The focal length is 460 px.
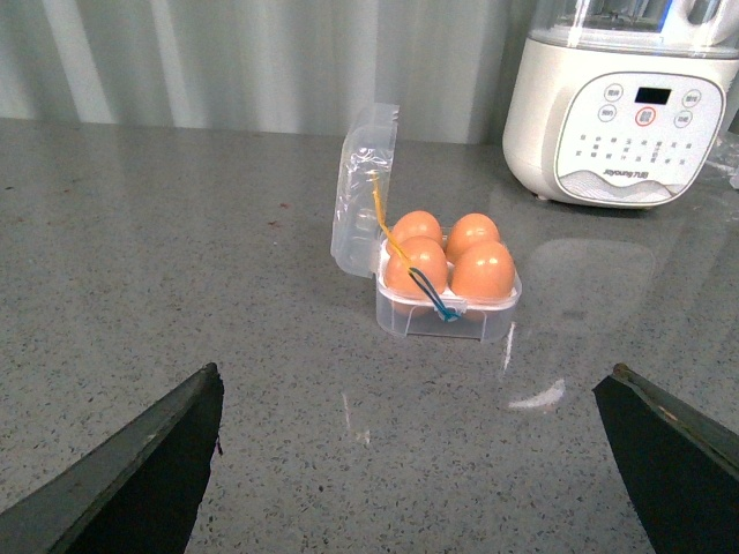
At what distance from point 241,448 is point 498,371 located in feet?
0.541

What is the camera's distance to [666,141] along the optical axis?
0.466 m

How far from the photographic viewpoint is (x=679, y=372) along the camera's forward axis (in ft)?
1.010

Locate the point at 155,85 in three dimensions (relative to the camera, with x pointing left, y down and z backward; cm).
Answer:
(33.9, -31.6, -72.8)

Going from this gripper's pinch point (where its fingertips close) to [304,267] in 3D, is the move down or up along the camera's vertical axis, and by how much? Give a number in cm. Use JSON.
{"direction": "up", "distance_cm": 3.6}

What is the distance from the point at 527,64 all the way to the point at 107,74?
63.1 cm

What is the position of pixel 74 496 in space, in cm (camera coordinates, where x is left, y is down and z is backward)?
(4.0, 2.9, -6.2)

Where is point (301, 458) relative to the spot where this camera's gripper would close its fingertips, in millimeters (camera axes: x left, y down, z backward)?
(43, 69, -135)

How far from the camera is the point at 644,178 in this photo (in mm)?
486

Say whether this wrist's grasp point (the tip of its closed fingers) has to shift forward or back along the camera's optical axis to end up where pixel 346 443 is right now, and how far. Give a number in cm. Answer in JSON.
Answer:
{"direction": "forward", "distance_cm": 14.4}

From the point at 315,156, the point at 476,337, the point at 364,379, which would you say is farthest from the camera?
the point at 315,156

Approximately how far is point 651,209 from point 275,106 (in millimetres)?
561

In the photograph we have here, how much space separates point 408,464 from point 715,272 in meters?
0.377

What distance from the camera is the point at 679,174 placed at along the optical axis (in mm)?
483

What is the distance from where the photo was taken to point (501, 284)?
31.0cm

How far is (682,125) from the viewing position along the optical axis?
17.99 inches

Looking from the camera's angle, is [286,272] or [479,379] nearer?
[479,379]

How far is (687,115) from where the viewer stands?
17.79 inches

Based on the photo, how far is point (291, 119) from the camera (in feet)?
2.444

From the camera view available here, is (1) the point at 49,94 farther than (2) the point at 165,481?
Yes

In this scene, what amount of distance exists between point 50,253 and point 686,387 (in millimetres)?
506

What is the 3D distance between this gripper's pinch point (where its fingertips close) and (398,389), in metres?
0.185

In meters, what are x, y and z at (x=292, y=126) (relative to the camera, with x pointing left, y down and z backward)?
(0.124, -0.257, -0.750)

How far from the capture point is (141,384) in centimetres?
27.4

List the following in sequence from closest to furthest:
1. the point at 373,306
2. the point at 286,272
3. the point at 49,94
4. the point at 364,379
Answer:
the point at 364,379
the point at 373,306
the point at 286,272
the point at 49,94

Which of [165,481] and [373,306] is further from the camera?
[373,306]

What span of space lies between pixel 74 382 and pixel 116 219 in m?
0.241
